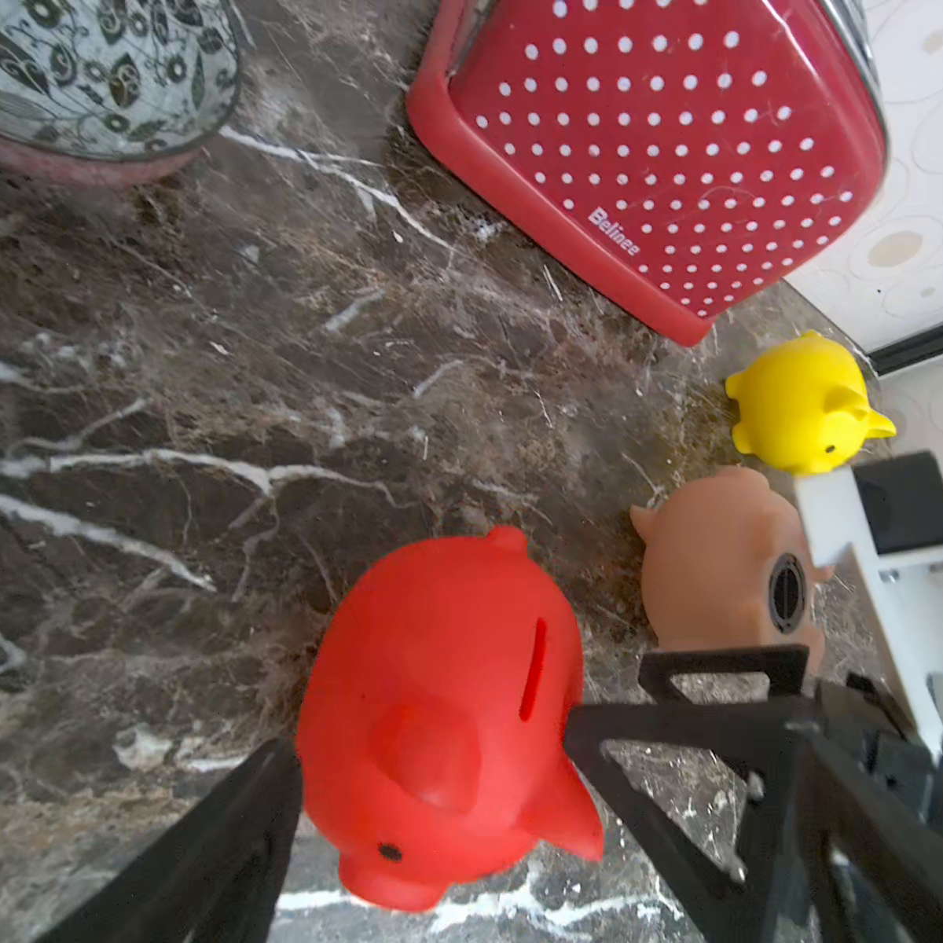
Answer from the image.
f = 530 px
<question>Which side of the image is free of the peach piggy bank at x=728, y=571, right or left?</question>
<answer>Left.</answer>
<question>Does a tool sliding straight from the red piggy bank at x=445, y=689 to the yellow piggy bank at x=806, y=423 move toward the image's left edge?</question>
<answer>No.</answer>
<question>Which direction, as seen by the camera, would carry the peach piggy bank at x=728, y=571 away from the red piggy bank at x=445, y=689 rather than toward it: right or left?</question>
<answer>Right.</answer>
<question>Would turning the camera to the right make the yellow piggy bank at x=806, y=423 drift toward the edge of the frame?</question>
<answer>No.</answer>
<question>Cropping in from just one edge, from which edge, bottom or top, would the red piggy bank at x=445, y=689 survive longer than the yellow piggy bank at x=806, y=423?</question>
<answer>Top.</answer>
